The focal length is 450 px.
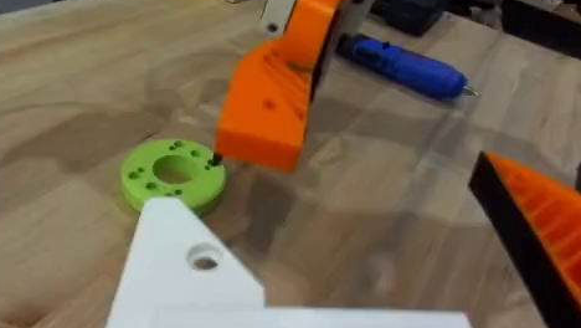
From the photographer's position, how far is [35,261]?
30.8 centimetres

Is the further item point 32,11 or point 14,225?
point 32,11

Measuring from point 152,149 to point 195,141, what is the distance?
6.3 cm

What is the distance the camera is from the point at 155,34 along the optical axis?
612 mm

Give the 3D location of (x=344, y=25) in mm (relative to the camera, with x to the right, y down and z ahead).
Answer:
(38, -98, 322)

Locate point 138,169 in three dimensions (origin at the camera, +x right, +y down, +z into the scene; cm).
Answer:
(-12.8, 0.5, 37.3)

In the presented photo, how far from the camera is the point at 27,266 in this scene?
0.996 ft

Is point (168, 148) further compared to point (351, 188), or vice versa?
point (351, 188)

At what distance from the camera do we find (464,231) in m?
0.430

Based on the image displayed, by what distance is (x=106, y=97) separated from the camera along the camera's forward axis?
0.475 m

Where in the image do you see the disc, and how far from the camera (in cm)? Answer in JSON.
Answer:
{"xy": [171, 170], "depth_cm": 39.7}

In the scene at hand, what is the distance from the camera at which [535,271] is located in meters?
0.133

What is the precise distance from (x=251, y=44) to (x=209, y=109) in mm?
192

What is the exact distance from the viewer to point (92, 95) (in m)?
0.474

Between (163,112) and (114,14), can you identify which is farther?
(114,14)

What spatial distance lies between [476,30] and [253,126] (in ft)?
2.691

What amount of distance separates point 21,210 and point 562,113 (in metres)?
0.695

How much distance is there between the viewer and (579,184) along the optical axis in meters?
0.518
